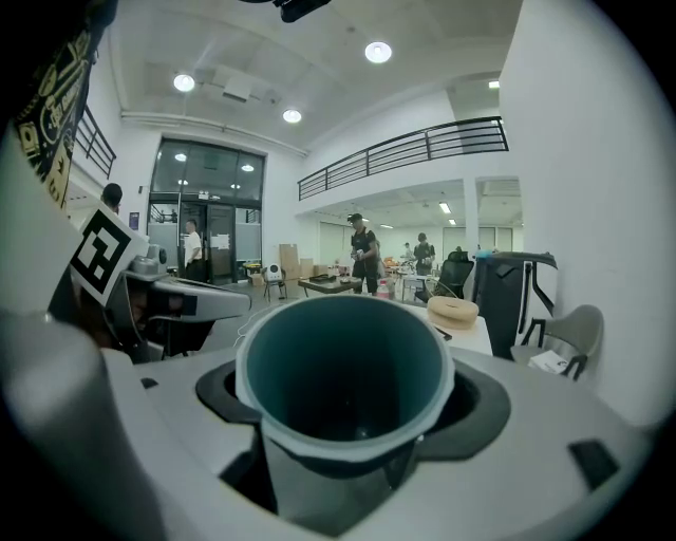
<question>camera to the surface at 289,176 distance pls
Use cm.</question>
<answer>552.6 centimeters</answer>
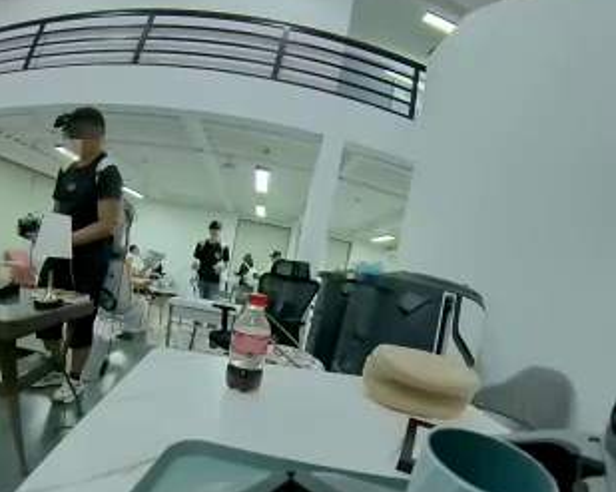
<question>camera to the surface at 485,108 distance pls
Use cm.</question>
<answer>209.2 centimeters</answer>
